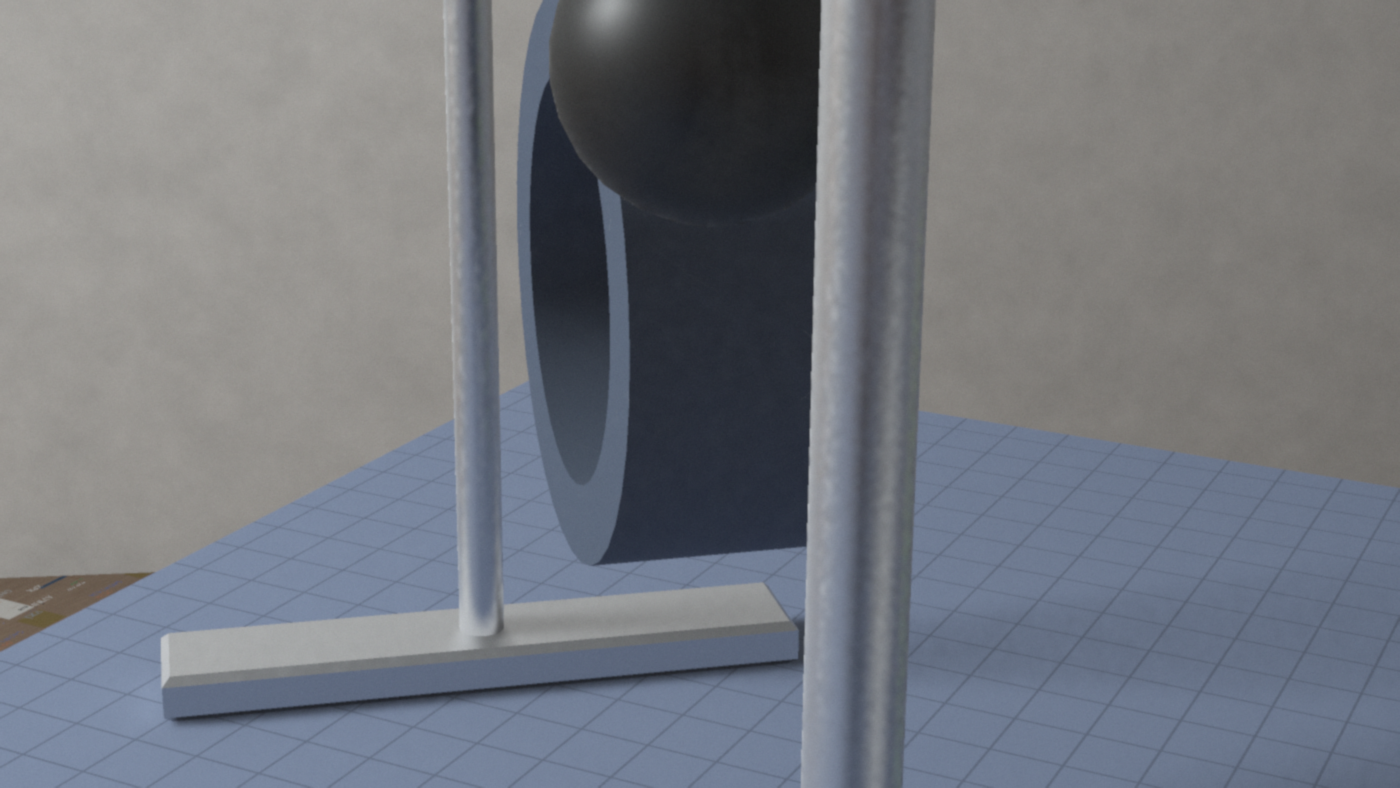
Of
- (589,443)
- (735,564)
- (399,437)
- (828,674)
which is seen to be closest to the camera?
(828,674)

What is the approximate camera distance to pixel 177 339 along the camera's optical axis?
2.640 meters

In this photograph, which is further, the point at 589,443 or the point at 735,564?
the point at 735,564

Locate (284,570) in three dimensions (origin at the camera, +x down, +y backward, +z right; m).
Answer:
(0.050, -0.628, -0.119)

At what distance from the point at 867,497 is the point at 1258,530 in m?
0.463

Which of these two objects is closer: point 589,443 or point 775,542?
point 775,542

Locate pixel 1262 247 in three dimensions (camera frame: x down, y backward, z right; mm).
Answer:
(-185, -2776, 710)

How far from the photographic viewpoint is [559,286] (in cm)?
44.4

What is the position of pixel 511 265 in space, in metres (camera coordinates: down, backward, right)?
(-0.156, -2.663, -0.228)

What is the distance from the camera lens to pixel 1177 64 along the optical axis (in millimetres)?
2689

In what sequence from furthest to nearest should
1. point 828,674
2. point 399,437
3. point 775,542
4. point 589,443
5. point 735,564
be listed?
point 399,437 → point 735,564 → point 589,443 → point 775,542 → point 828,674

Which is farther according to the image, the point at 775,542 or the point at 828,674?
the point at 775,542

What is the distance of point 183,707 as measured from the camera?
0.534 meters

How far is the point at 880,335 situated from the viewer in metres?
0.223

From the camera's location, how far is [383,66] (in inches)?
101.18

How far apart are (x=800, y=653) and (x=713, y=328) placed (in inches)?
9.18

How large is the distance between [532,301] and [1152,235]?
2393 mm

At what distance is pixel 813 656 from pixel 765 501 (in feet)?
0.476

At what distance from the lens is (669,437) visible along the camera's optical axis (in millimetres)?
366

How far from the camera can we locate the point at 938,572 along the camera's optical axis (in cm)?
63.1

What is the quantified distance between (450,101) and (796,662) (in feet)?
0.562

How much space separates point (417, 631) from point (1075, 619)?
17.9 cm

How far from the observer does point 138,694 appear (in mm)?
551
